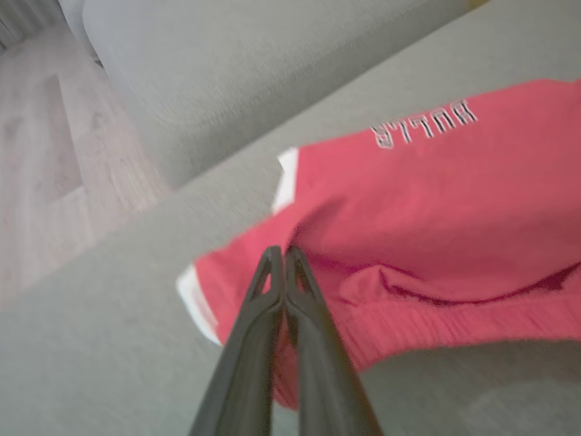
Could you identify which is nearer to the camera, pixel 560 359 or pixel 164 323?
pixel 560 359

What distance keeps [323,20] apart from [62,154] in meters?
1.07

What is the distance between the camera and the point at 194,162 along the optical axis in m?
0.39

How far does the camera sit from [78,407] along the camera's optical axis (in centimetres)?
14.5

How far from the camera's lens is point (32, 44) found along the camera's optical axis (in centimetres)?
209.6

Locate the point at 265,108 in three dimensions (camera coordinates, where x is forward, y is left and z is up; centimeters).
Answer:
(39.1, 3.2, 14.3)

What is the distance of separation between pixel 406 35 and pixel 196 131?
335 millimetres

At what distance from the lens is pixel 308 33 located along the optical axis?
0.41 m

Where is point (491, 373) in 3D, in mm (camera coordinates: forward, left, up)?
(116, -82, -63)

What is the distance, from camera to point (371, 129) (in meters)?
0.20

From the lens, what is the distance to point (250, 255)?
0.13m

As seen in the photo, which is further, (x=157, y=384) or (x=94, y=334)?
(x=94, y=334)

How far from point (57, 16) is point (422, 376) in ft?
11.18

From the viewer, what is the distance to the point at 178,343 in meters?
0.15

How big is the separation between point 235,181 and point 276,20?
1.084 feet

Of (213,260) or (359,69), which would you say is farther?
(359,69)

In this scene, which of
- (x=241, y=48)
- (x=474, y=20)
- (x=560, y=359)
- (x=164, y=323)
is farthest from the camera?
(x=241, y=48)

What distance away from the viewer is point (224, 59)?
0.41m

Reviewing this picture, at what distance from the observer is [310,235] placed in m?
0.12

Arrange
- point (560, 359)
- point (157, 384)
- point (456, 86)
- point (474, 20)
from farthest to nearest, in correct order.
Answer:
point (474, 20) > point (456, 86) > point (157, 384) > point (560, 359)

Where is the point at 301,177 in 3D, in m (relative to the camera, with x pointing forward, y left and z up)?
(0.188, -0.007, 0.025)

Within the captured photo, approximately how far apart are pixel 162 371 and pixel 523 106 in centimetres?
24.5

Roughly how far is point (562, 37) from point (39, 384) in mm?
464
